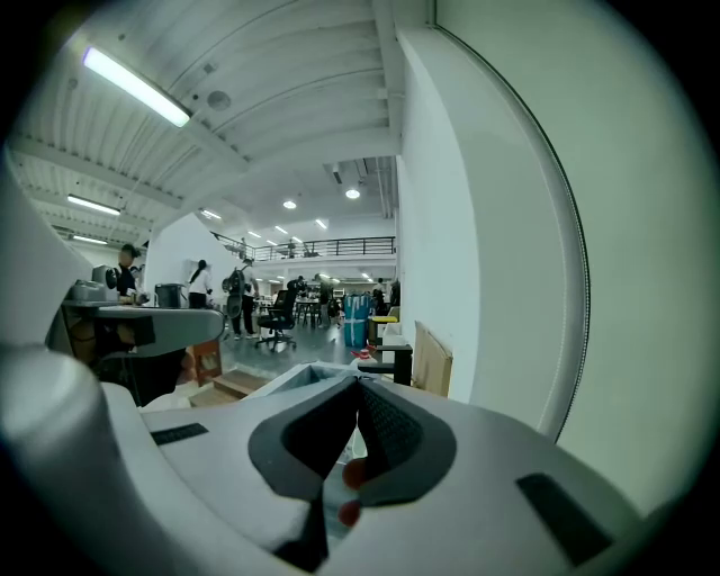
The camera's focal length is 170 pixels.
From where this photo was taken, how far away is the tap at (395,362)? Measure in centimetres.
45 centimetres
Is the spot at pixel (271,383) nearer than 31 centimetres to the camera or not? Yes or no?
no
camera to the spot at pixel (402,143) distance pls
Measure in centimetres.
137 centimetres
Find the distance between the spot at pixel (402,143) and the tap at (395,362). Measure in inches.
77 inches
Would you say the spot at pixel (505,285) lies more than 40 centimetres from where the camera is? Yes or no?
no
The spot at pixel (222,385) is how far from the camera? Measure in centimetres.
133 centimetres
